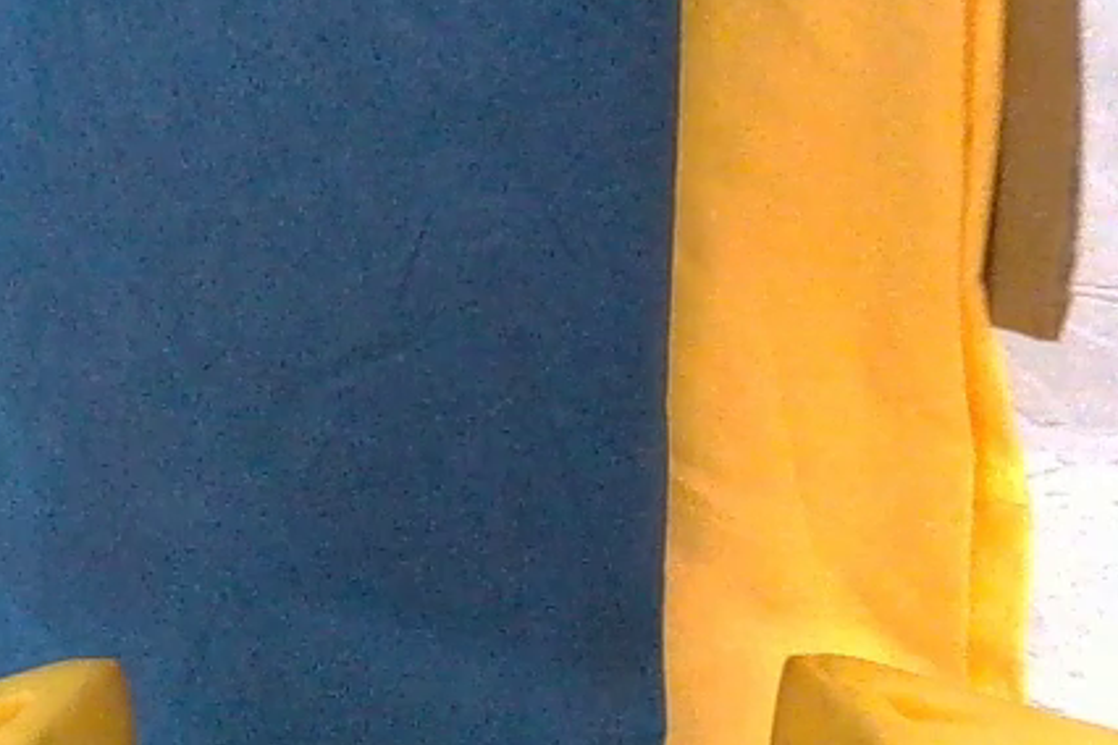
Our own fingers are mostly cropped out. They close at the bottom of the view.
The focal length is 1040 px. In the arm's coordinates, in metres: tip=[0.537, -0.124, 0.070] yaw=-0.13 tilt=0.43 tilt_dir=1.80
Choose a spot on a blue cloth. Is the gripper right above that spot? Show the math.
Blue cloth: at (198, 216)
Where the gripper would land: (473, 650)
Offset right in the picture ≈ -0.027 m
Offset up in the picture ≈ 0.045 m
Picture right, in the arm's axes = (cos(yaw), sin(yaw)) = (cos(-0.13), sin(-0.13)) = (0.992, -0.130)
Picture up, in the arm's axes = (-sin(yaw), cos(yaw)) = (0.130, 0.992)
Move = offset right × picture right + offset up × picture up = -0.027 × (0.992, -0.130) + 0.045 × (0.130, 0.992) = (-0.021, 0.048) m
New position = tip + move = (0.537, -0.124) + (-0.021, 0.048) = (0.516, -0.076) m
Length of the move = √((-0.021)² + 0.048²) = 0.052 m
Lined up (within 0.02 m)? 0.052 ≥ 0.02, so no
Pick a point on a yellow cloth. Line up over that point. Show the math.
Yellow cloth: at (825, 216)
Where the gripper would land: (473, 650)
Offset right in the picture ≈ 0.033 m
Offset up in the picture ≈ 0.044 m
Picture right, in the arm's axes = (cos(yaw), sin(yaw)) = (cos(-0.13), sin(-0.13)) = (0.992, -0.130)
Picture up, in the arm's axes = (-sin(yaw), cos(yaw)) = (0.130, 0.992)
Move = offset right × picture right + offset up × picture up = 0.033 × (0.992, -0.130) + 0.044 × (0.130, 0.992) = (0.038, 0.039) m
New position = tip + move = (0.537, -0.124) + (0.038, 0.039) = (0.575, -0.085) m
Length of the move = √(0.038² + 0.039²) = 0.054 m
Lined up to begin with (within 0.02 m)? 0.054 ≥ 0.02, so no
